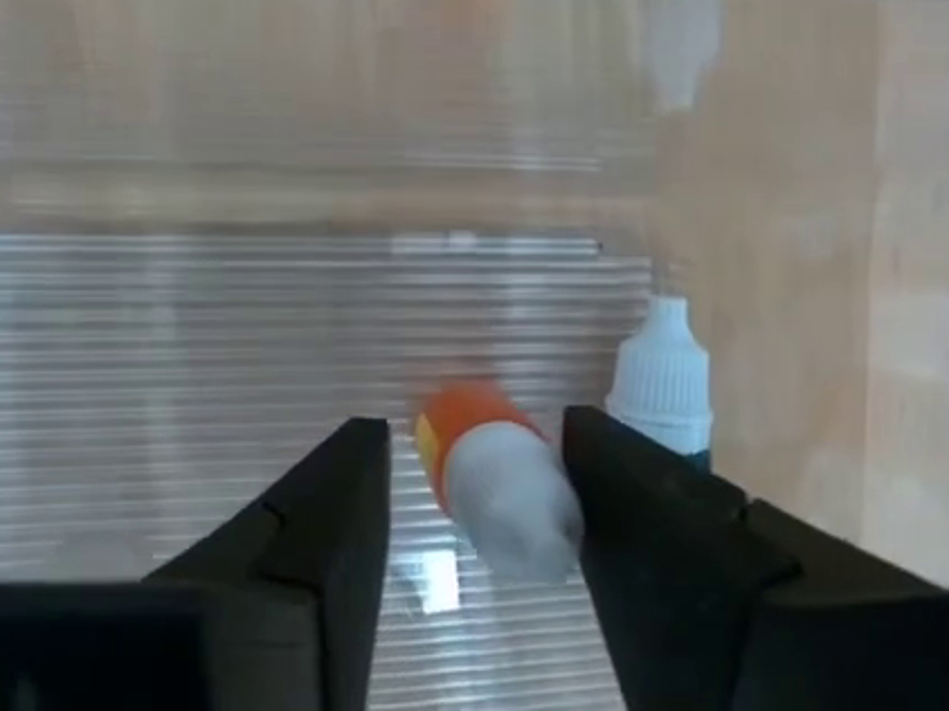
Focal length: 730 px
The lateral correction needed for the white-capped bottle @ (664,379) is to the right.
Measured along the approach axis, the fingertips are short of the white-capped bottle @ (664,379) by fifteen millimetres.
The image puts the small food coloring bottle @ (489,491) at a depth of ninety-four millimetres.
